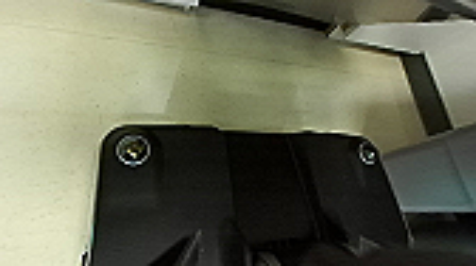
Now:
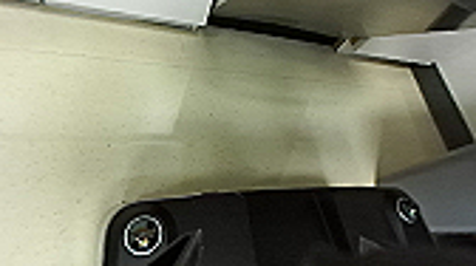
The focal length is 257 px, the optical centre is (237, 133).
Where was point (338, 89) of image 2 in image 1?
[328, 75]
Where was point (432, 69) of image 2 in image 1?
[420, 58]
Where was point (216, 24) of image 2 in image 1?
[208, 4]
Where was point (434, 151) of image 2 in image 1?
[416, 138]
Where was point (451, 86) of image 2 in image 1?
[437, 75]
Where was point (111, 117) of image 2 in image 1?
[103, 93]
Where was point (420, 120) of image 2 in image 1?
[405, 108]
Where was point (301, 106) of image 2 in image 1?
[291, 90]
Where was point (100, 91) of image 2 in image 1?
[92, 68]
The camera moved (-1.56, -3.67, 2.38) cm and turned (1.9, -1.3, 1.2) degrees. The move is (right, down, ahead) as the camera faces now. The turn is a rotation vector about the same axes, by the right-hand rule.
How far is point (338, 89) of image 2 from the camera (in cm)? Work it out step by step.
Match in image 1: (328, 75)
Lens distortion: small
Corrected for the turn = (328, 75) rotated by (-1.9, 1.3, -1.2) degrees = (333, 82)
Parallax in y = 82 - 89 = -7 px, too small to triangulate
Depth by eye ≈ 111.7 cm
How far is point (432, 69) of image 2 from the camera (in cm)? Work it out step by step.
Match in image 1: (420, 58)
Lens distortion: small
Corrected for the turn = (420, 58) rotated by (-1.9, 1.3, -1.2) degrees = (426, 62)
Parallax in y = 62 - 69 = -7 px, too small to triangulate
Depth by eye ≈ 126.8 cm
